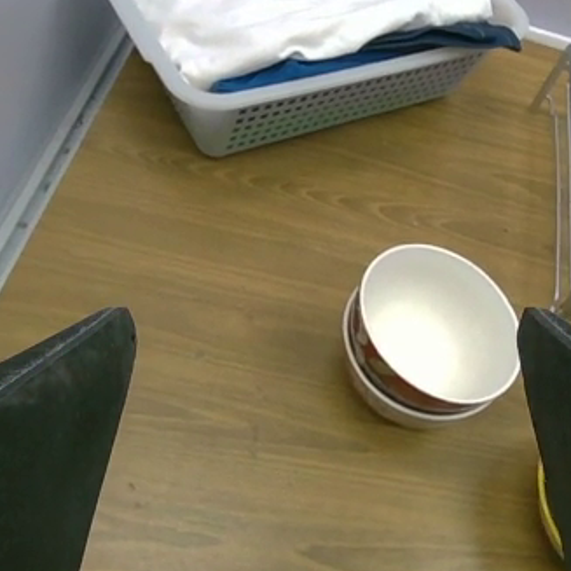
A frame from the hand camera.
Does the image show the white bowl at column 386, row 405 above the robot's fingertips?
No.
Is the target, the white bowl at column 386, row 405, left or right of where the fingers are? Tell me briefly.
Relative to the gripper, the white bowl at column 386, row 405 is on the right.
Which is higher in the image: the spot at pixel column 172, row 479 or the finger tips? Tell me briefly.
In the image, the finger tips appear higher than the spot at pixel column 172, row 479.
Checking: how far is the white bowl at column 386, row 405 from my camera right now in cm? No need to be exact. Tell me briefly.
Measured from the camera, the white bowl at column 386, row 405 is 43 cm away.
